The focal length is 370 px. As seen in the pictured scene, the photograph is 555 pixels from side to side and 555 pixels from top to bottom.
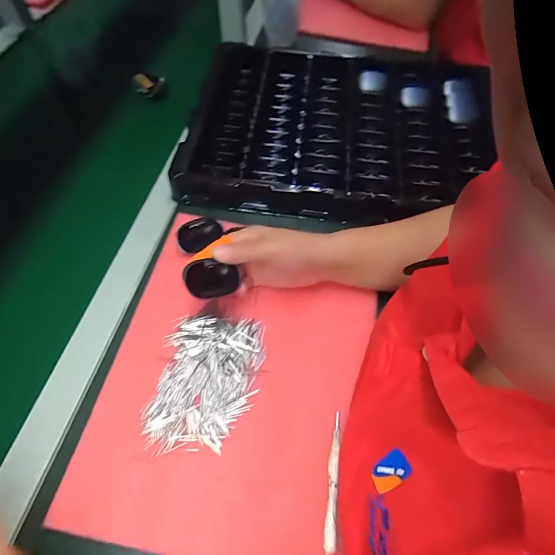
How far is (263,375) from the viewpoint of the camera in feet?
1.25

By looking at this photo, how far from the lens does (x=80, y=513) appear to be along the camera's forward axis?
0.31m

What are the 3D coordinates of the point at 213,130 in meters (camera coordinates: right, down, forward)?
(-0.098, -0.224, 0.567)

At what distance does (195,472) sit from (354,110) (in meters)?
0.55

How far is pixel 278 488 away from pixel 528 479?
0.788 feet

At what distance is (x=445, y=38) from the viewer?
2.447 ft

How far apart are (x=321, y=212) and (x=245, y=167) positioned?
0.395 ft

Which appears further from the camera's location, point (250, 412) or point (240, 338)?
point (240, 338)

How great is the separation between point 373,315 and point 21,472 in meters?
0.37

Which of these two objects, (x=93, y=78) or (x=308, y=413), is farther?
(x=93, y=78)

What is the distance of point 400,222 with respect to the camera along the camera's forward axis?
43.7 centimetres

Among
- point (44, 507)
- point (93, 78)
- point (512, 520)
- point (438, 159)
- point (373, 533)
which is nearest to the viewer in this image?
point (512, 520)

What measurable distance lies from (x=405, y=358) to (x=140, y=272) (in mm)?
320

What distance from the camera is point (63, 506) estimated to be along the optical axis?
312 mm

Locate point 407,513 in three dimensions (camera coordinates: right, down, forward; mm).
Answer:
(66, 120, 189)

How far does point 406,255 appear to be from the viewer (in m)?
0.42

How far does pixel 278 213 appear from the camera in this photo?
0.50 metres

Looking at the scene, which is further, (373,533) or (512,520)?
(373,533)

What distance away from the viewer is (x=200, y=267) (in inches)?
14.04

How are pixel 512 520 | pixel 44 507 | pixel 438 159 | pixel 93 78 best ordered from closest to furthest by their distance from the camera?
pixel 512 520 < pixel 44 507 < pixel 438 159 < pixel 93 78

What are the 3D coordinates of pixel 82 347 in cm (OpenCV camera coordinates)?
(-21.0, 7.6, 40.2)

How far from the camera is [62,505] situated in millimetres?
312

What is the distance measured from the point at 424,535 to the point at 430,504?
0.02 meters
